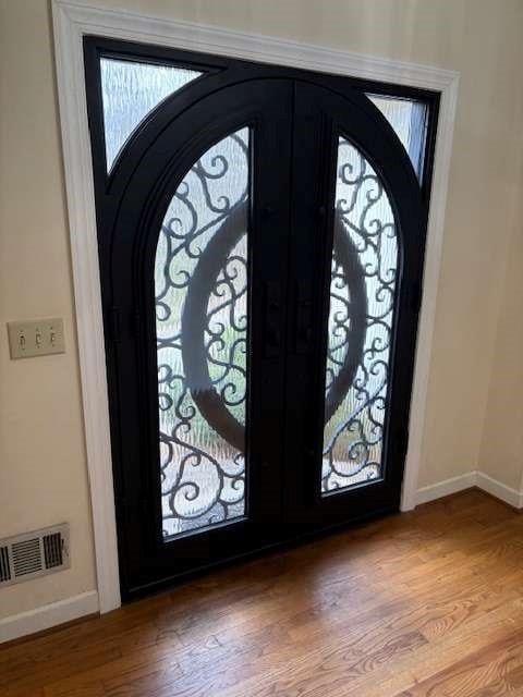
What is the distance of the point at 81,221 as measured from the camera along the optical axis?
1599 millimetres

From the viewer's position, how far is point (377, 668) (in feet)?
5.64

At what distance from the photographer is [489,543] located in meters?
2.39

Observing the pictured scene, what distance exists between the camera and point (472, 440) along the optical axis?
9.22 ft

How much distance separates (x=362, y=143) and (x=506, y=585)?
192 centimetres

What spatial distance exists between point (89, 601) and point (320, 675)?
2.92 feet

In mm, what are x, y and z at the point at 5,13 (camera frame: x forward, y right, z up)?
(1392, -704, 923)

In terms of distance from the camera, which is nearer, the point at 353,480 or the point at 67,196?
the point at 67,196

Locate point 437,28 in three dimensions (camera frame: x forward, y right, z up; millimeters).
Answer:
(2068, 721, 1309)

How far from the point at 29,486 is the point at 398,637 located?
142 cm

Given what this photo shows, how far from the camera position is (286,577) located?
216 centimetres

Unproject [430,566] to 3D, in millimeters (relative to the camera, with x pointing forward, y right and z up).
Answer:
(2225, 746, -962)

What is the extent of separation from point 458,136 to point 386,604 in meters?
2.01

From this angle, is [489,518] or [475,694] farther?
[489,518]

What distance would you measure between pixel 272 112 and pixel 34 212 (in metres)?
0.91

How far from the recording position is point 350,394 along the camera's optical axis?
2.35m

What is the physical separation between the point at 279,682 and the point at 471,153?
7.46 feet

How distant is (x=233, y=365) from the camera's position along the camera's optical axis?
2.02m

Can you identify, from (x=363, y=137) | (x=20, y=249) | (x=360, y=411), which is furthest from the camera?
(x=360, y=411)

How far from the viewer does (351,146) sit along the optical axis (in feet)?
6.68

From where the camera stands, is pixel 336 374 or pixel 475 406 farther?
pixel 475 406

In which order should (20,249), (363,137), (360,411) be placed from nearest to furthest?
(20,249) → (363,137) → (360,411)

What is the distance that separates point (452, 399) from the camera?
265cm
